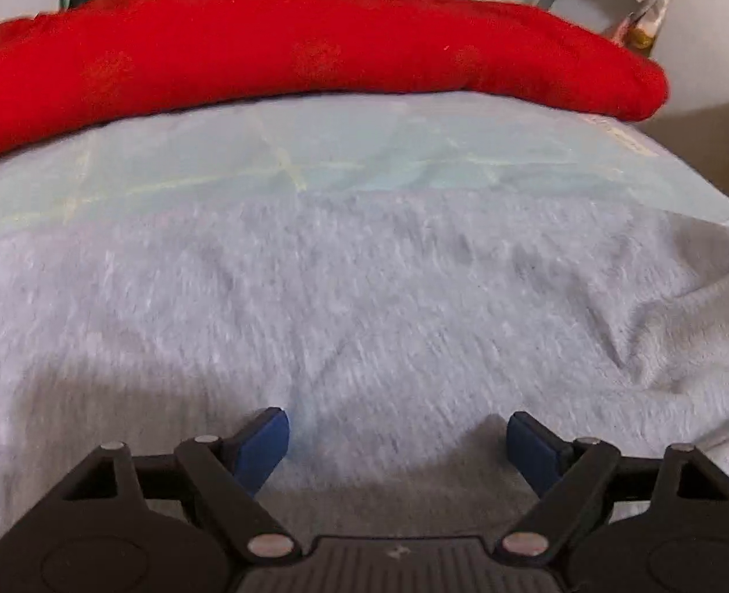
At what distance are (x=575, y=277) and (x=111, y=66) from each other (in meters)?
0.401

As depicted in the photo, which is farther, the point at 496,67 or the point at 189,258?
the point at 496,67

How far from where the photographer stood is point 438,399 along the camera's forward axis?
0.535 ft

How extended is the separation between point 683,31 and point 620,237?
5.792ft

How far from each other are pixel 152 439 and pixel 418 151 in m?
0.287

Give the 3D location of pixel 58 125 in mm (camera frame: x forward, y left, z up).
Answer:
(289, 273, 152)

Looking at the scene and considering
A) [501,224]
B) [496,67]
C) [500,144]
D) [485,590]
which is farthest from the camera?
[496,67]

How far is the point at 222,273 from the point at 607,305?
0.208 metres

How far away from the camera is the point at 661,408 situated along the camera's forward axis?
169 mm

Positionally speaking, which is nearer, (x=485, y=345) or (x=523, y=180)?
(x=485, y=345)

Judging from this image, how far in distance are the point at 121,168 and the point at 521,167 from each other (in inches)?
12.64

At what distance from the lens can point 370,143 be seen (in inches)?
13.16

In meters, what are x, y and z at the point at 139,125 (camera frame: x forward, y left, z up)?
(0.327, 0.203, 0.153)

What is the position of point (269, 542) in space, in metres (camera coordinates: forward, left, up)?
(0.065, 0.017, -0.042)

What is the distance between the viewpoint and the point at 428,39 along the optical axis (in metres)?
0.433

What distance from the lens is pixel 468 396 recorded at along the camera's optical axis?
166 mm

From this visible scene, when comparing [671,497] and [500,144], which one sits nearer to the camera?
[671,497]

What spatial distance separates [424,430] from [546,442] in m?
0.051

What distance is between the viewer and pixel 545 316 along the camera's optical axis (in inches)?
8.12

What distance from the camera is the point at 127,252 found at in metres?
0.200

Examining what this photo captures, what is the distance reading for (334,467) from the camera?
5.46 inches

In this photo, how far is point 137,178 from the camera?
10.11 inches

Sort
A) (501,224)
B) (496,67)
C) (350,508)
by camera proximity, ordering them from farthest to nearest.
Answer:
(496,67) > (501,224) > (350,508)
